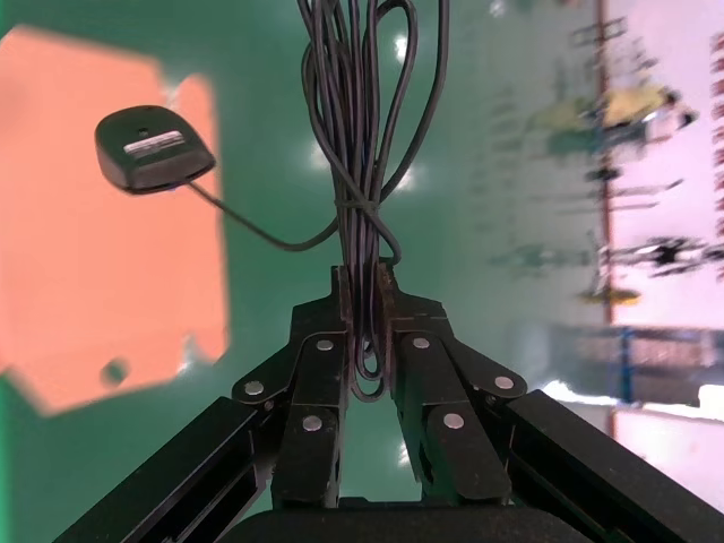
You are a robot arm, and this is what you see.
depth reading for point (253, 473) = 96 mm
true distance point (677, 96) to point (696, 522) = 4168 mm
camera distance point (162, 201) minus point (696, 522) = 418 mm
